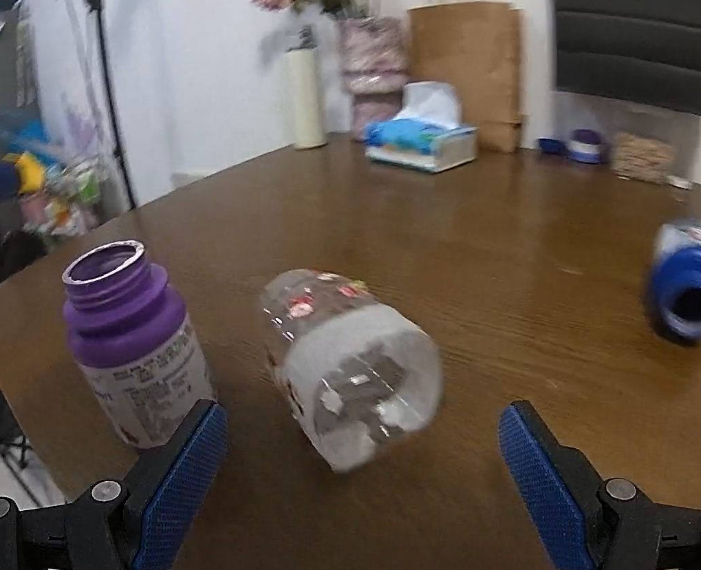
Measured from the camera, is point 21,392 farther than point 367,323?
yep
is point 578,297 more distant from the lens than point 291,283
yep
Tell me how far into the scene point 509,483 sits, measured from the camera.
approximately 16.1 centimetres
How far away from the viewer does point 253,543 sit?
approximately 14.8 centimetres
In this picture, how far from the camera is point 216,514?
approximately 16.0 centimetres
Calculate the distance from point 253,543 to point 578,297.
approximately 26.1 centimetres
